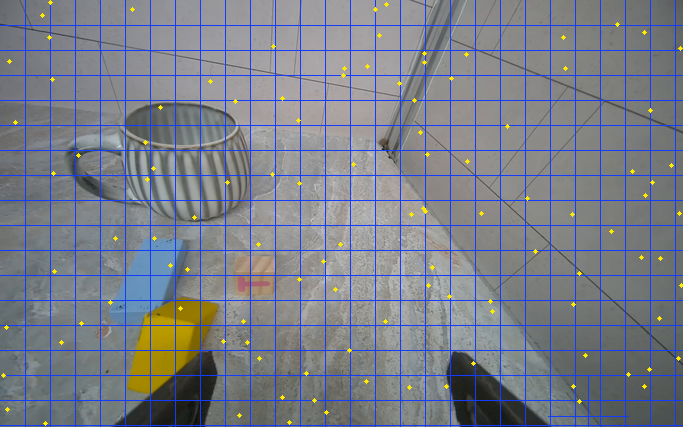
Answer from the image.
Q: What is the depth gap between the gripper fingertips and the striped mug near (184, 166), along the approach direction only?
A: 12.2 centimeters.
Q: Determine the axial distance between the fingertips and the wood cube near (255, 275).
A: 8.5 centimeters.
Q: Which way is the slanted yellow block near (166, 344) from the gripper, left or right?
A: Left.
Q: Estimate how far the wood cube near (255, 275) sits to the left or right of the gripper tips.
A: Left by 5.3 centimeters.
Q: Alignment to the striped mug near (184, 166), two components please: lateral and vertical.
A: Left by 10.7 centimeters, then up by 4.6 centimeters.
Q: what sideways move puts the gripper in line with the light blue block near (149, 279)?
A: Left by 12.5 centimeters.
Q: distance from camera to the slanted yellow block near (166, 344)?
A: 14.0 centimeters.
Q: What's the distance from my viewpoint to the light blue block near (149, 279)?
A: 17.0 centimeters.
